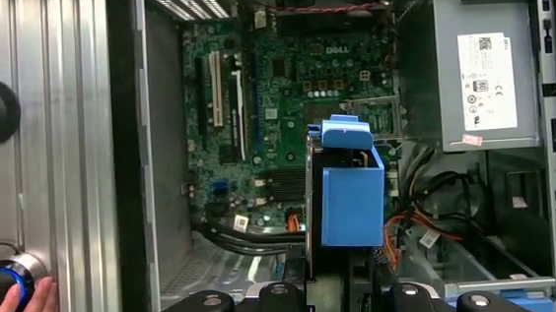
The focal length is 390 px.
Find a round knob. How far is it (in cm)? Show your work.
Position in the image: (10, 104)
Endpoints: (10, 89), (10, 137)
Span in pixels = 137 - 89 = 48 px
True span ≈ 5.9 cm
Distance from the camera = focal length * true span / span in pixels = 390 * 5.9 / 48 = 47.9 cm
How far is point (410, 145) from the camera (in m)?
0.464
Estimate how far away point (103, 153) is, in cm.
47.1
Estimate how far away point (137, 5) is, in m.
0.305
